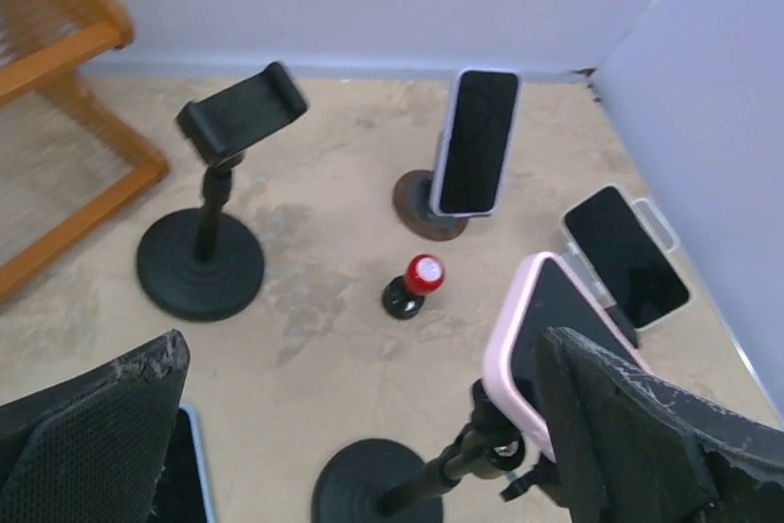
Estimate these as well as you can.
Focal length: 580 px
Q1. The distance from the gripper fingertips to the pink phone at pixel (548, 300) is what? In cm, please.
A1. 11 cm from the fingertips.

